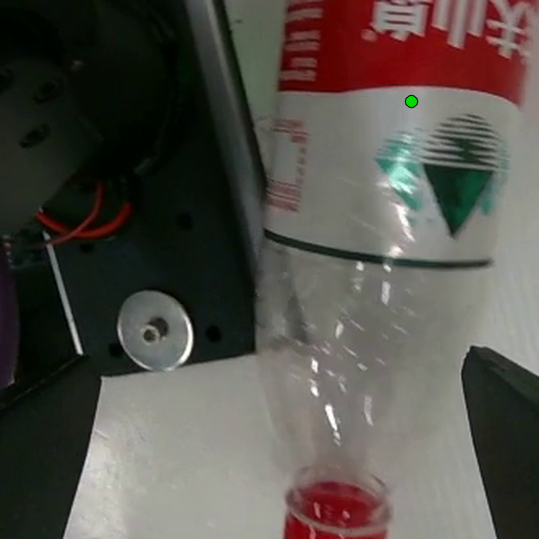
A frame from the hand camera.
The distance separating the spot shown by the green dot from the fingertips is 0.069 m.
